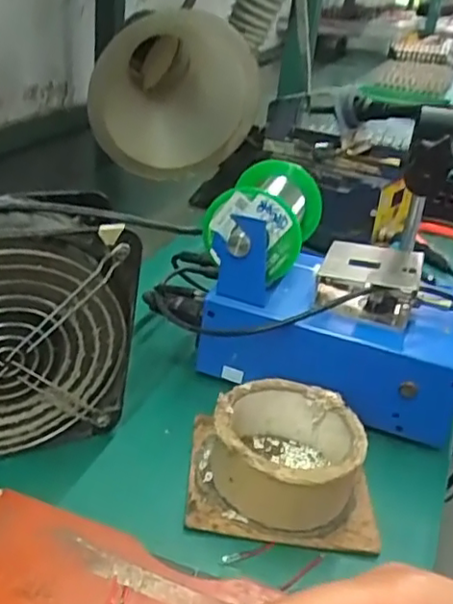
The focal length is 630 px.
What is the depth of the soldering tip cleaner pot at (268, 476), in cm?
37.7
